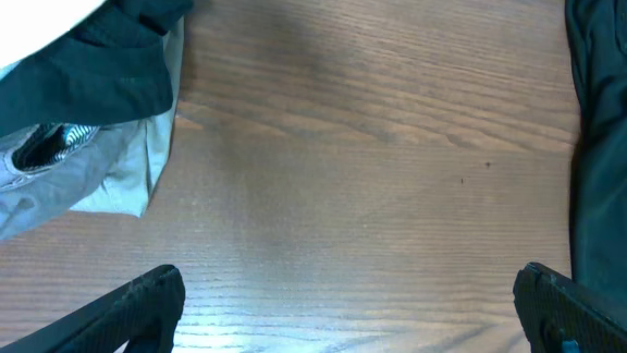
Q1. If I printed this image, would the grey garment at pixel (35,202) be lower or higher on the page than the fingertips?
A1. higher

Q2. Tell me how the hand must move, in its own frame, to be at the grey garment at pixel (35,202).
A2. left: 7.4 inches; down: 1.8 inches; forward: 4.2 inches

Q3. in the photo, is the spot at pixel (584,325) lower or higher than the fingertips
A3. lower

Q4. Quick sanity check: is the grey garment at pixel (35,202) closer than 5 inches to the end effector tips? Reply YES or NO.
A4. NO

